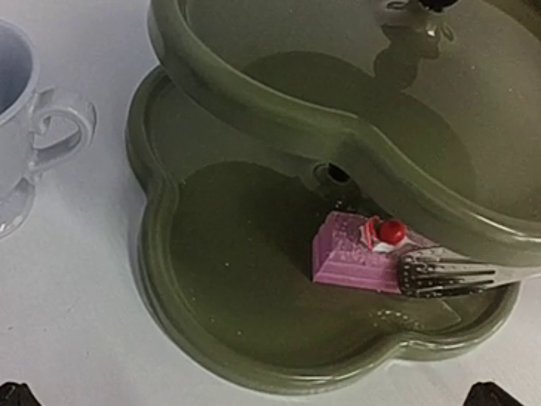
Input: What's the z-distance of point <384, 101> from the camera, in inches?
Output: 7.6
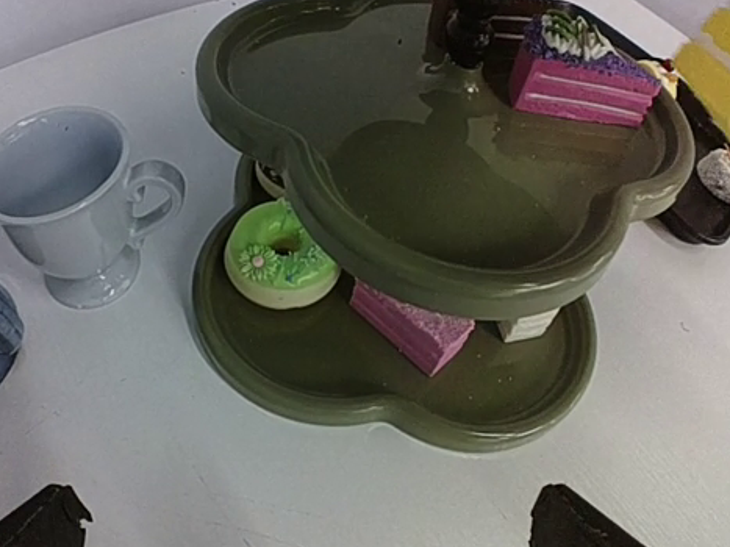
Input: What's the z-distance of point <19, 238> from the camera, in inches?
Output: 8.8
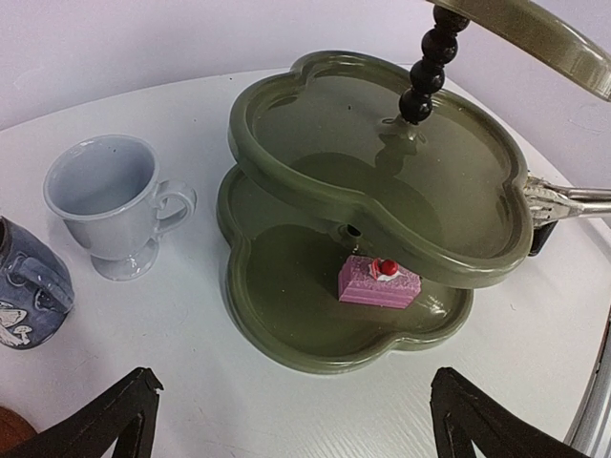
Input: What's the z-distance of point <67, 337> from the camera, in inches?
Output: 8.0
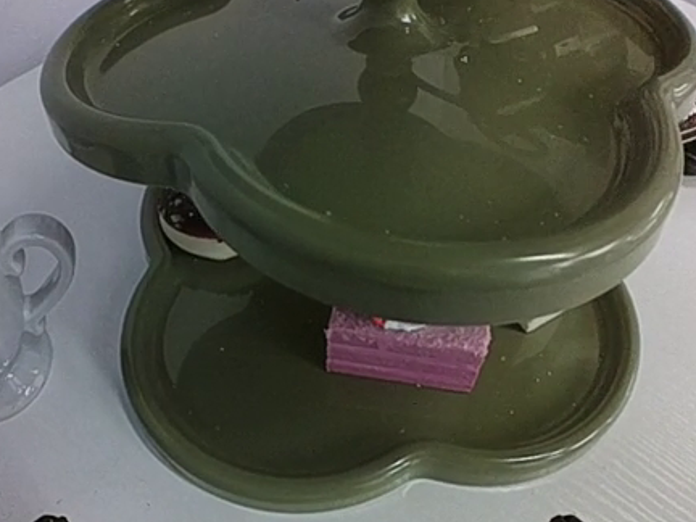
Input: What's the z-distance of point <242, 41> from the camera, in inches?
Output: 7.4
